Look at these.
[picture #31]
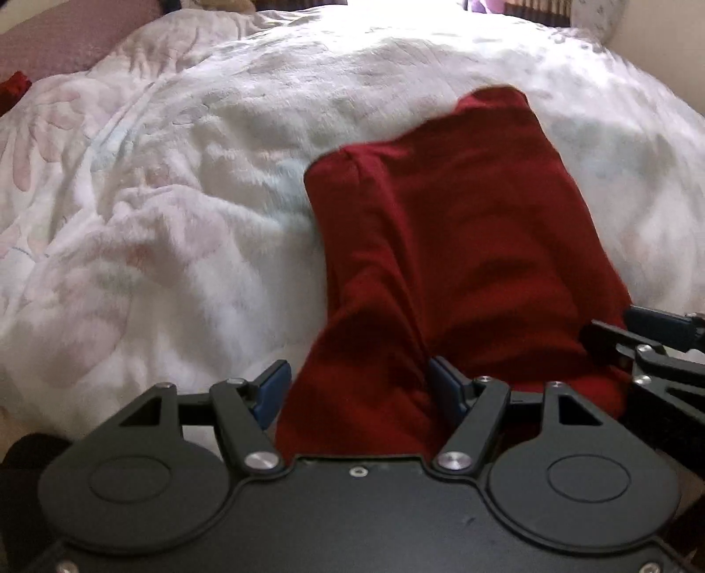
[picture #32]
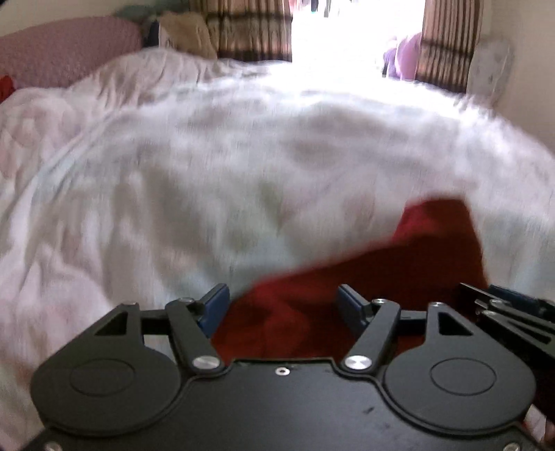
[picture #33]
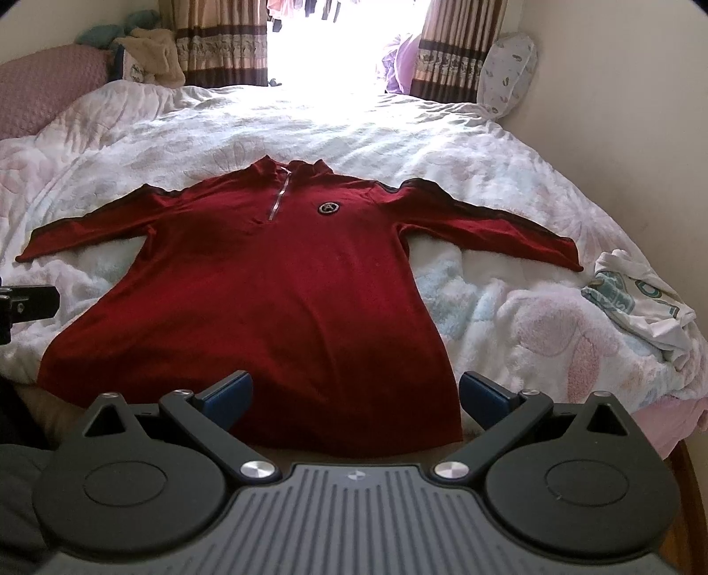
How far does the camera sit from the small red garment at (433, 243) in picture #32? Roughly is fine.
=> 159 mm
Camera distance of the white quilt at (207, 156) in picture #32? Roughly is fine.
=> 322 mm
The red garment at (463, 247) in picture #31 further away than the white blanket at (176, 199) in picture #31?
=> Nope
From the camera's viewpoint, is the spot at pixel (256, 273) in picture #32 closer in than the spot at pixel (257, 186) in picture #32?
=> Yep
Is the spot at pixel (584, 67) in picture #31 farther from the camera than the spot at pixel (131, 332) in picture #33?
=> Yep
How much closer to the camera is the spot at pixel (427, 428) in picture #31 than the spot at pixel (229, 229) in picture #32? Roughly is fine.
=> 96 mm
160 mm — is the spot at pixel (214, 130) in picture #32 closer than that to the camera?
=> Nope
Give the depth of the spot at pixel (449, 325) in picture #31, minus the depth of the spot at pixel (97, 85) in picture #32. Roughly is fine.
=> -449 mm
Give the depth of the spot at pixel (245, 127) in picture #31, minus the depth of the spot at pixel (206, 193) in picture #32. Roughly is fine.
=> 83 mm
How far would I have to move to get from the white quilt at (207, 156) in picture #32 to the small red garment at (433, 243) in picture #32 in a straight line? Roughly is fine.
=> 279 mm
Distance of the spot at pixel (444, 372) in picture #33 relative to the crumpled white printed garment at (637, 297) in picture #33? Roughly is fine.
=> 468 mm
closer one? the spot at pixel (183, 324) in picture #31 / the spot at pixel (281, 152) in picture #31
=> The spot at pixel (183, 324) in picture #31
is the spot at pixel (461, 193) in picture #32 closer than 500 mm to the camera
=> Yep
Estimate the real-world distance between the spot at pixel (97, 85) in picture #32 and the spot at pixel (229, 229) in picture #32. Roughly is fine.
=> 835 mm
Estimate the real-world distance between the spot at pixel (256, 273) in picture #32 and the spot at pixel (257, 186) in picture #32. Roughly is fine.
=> 113 mm
